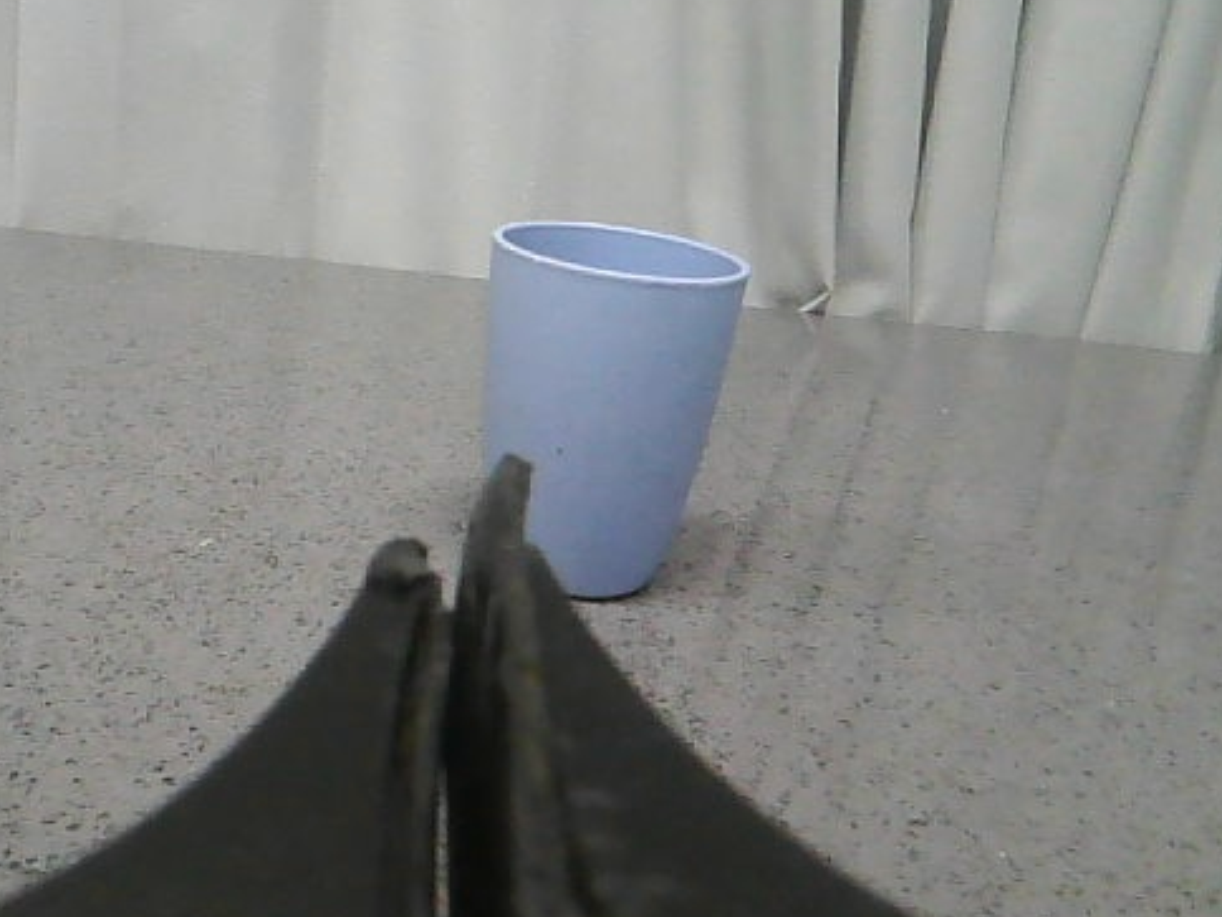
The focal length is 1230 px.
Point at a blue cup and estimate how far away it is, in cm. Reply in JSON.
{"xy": [612, 407], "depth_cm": 35.3}
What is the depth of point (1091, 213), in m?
0.82
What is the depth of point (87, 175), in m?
0.76
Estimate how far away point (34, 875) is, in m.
0.24
